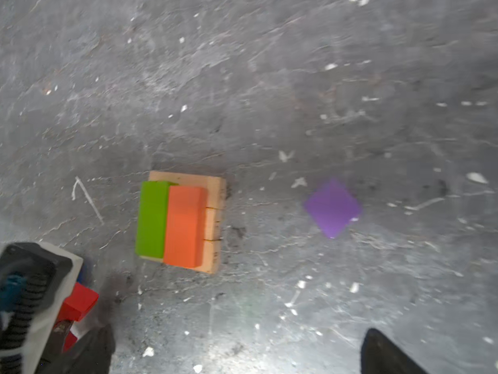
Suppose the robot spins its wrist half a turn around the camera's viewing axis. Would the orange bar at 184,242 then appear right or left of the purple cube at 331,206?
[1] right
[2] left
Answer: 1
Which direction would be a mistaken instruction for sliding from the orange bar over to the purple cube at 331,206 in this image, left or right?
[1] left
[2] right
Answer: 1
